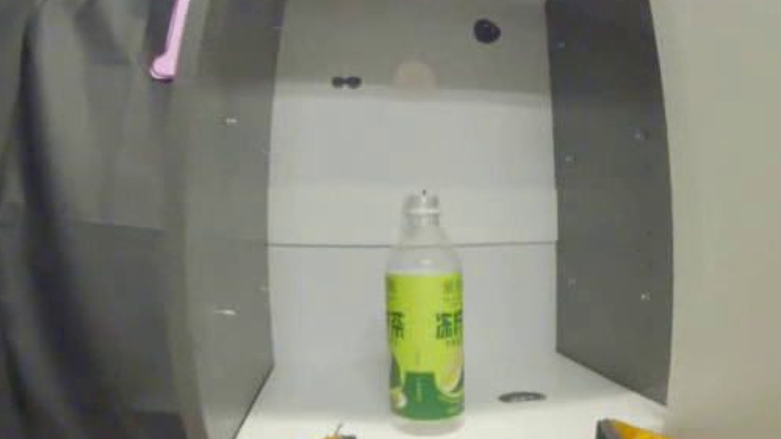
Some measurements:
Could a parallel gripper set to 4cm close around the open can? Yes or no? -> not in the image
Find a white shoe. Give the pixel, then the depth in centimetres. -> not in frame
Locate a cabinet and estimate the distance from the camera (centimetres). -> (417, 132), 64.1cm
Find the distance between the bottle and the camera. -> 36.8cm
